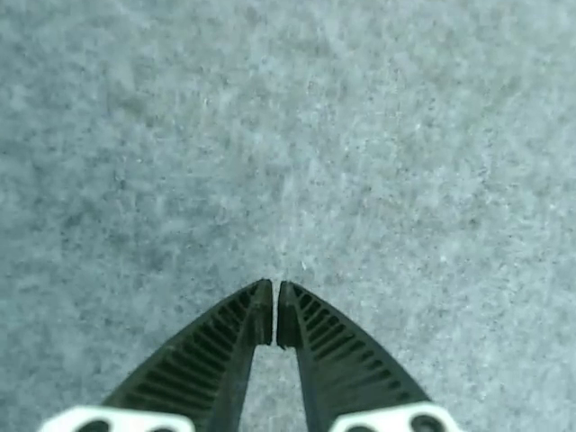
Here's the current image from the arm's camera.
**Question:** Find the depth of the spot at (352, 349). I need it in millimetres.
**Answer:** It's 95 mm away.

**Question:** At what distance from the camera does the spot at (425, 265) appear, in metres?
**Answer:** Somewhere near 0.144 m.

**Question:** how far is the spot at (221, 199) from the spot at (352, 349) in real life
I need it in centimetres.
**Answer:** Around 6.6 cm.

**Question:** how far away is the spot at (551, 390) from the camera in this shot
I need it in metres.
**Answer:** It's roughly 0.144 m from the lens.

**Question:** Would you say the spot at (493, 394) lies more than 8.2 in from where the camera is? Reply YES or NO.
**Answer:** NO

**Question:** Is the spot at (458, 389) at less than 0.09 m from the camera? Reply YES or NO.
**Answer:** NO

